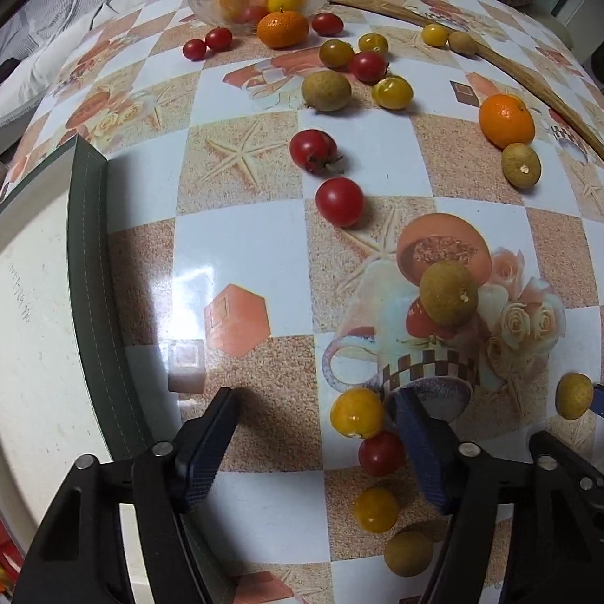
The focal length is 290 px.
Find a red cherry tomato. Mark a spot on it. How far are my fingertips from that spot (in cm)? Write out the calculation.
Where the fingertips would meet: pixel (315, 391), depth ≈ 13.1 cm
Red cherry tomato: pixel (340, 202), depth ≈ 11.2 cm
Forward = object depth - fingertip depth = 11.2 - 13.1 = -1.9 cm
Right of the fingertips ≈ 1.0 cm
Down from the fingertips ≈ -8.2 cm
Total distance = √(forward² + right² + down²) = √((-1.9)² + 1.0² + (-8.2)²) = 8.5 cm
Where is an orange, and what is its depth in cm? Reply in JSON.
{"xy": [505, 120], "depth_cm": 10.9}
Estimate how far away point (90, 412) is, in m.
0.116
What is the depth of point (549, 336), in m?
0.124
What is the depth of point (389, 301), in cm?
12.5
